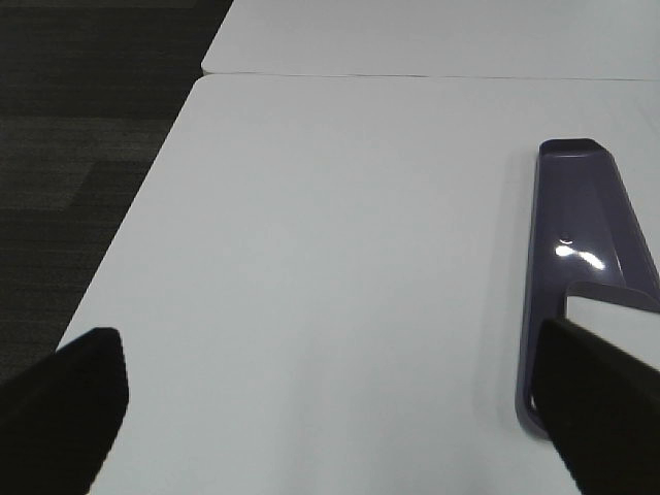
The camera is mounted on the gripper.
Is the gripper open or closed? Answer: The gripper is open.
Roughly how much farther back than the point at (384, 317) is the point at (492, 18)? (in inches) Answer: around 11.9 inches
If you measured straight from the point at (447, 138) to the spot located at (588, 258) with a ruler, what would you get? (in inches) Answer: around 7.8 inches
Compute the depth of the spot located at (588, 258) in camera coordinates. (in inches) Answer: around 17.4 inches
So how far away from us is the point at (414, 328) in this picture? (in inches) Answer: around 16.4 inches
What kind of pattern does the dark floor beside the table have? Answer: Fine, streaky lines
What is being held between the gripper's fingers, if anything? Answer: Nothing
